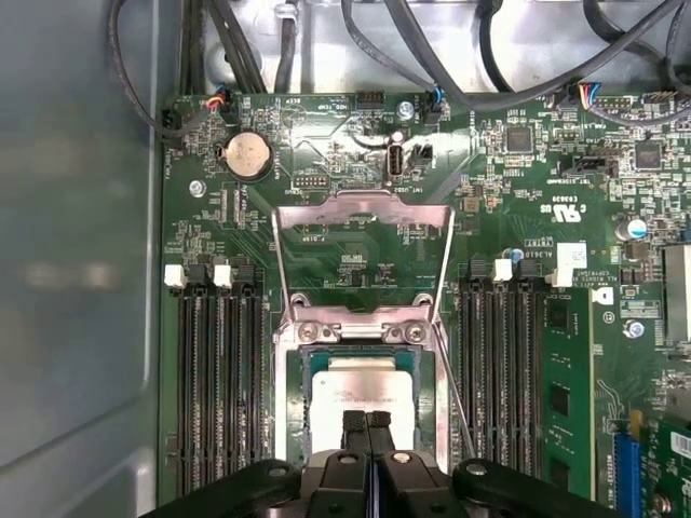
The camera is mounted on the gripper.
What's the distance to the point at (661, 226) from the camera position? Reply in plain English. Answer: Depth: 19.0 centimetres.
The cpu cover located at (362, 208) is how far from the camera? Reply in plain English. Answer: Its depth is about 18.7 centimetres.
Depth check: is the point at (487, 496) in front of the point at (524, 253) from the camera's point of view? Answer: yes
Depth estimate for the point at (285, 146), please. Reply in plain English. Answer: Looks like 19.5 centimetres.
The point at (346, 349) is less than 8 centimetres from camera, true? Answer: no
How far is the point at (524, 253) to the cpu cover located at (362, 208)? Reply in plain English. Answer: Estimated: 7.5 centimetres.
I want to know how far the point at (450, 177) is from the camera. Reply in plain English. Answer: It's roughly 19.3 centimetres from the lens.
